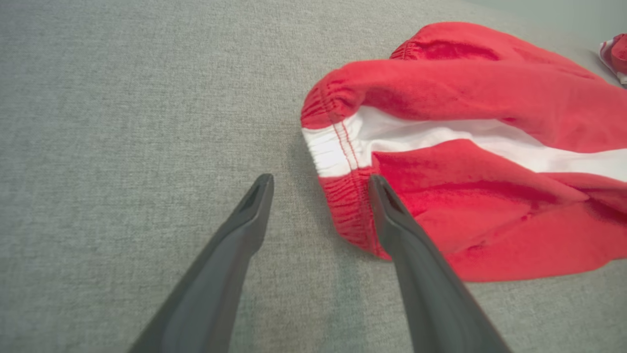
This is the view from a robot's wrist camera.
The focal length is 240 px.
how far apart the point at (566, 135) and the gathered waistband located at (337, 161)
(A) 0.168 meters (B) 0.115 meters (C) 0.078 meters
(A) 0.168 meters

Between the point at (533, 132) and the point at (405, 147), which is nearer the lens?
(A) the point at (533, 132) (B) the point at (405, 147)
(B) the point at (405, 147)

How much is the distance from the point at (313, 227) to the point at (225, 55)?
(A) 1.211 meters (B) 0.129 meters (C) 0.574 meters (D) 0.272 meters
(B) 0.129 meters

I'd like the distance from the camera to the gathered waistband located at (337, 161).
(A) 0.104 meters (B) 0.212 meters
(A) 0.104 meters

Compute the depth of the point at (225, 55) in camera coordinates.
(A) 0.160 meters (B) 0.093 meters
(A) 0.160 meters

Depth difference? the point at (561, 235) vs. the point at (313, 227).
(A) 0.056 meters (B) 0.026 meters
(B) 0.026 meters

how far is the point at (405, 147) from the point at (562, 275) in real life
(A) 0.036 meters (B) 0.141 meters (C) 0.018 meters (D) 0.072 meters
(B) 0.141 meters

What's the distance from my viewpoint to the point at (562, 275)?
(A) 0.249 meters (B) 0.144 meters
(B) 0.144 meters

